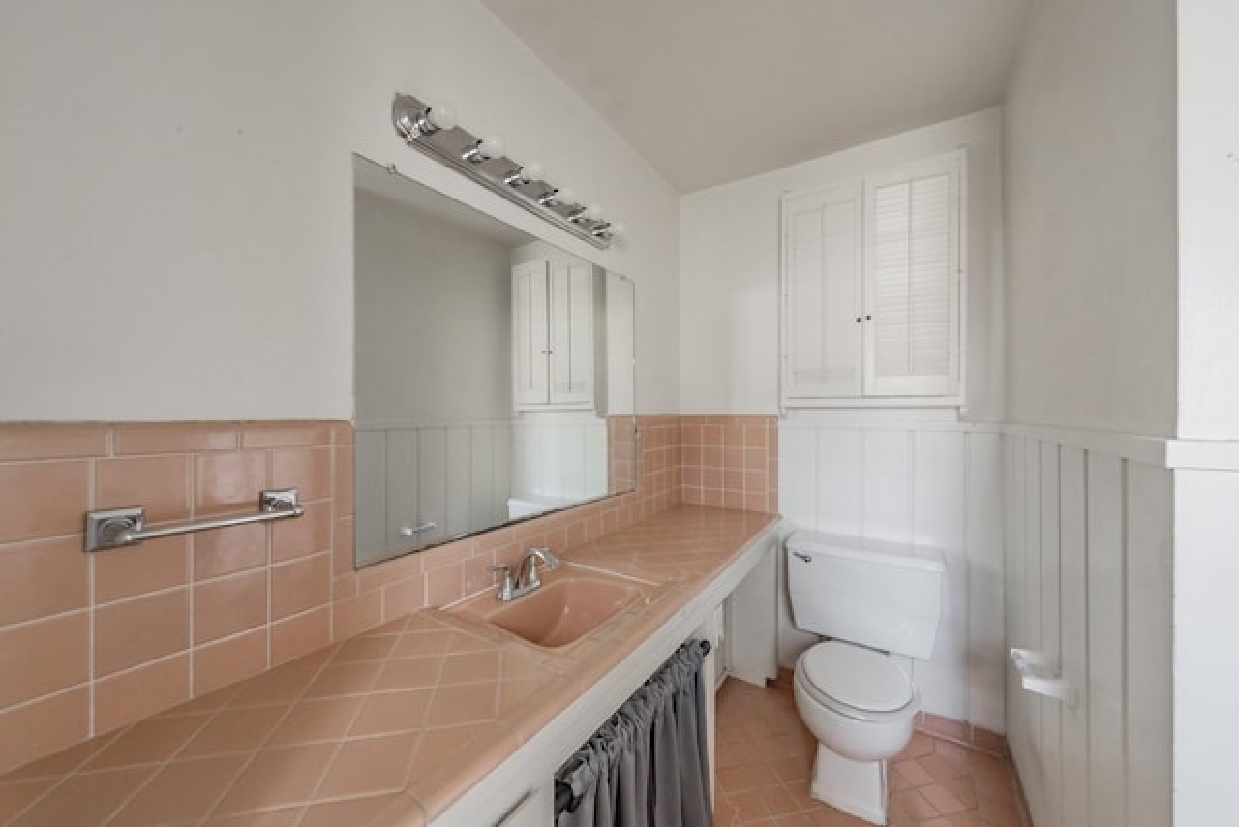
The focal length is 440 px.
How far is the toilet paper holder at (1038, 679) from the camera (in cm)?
102.2
